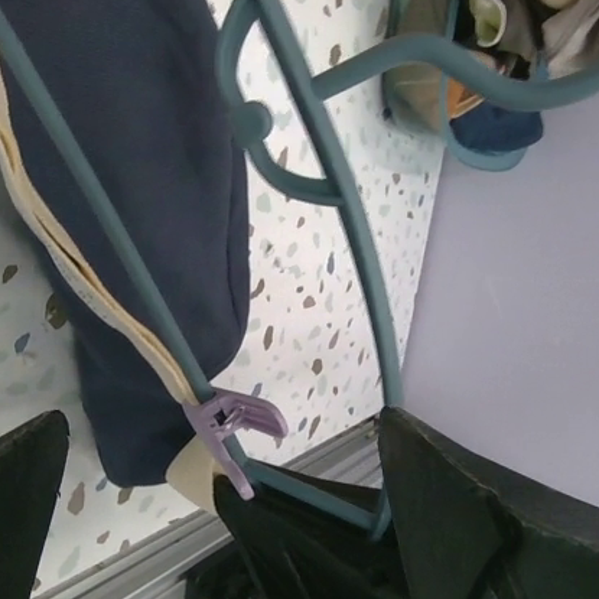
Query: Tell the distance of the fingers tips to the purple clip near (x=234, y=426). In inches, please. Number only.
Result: 3.4
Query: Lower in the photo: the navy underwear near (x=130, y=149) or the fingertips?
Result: the fingertips
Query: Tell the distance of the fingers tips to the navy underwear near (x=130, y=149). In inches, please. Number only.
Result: 7.4
